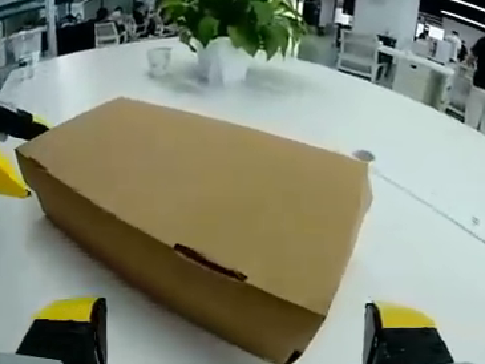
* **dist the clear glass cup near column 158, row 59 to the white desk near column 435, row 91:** 305.9 cm
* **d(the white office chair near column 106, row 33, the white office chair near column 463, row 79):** 510.0 cm
